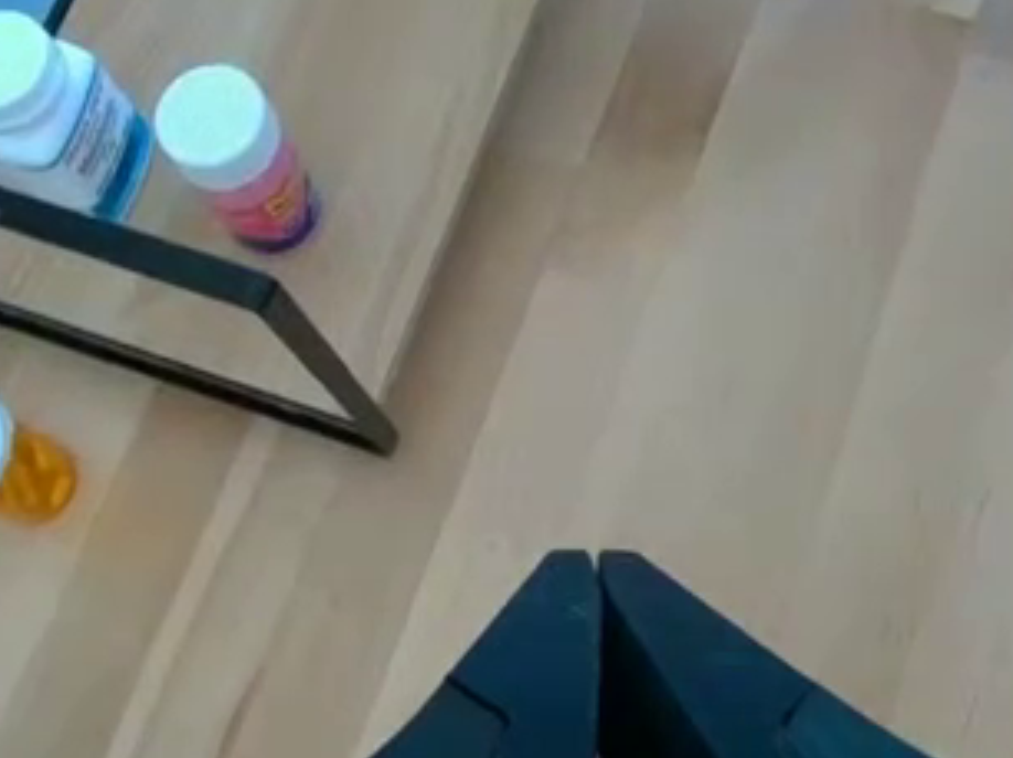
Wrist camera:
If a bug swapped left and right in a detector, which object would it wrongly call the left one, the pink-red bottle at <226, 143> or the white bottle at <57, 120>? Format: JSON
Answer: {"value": "the pink-red bottle"}
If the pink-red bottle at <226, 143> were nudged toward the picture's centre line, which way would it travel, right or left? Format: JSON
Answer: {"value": "right"}
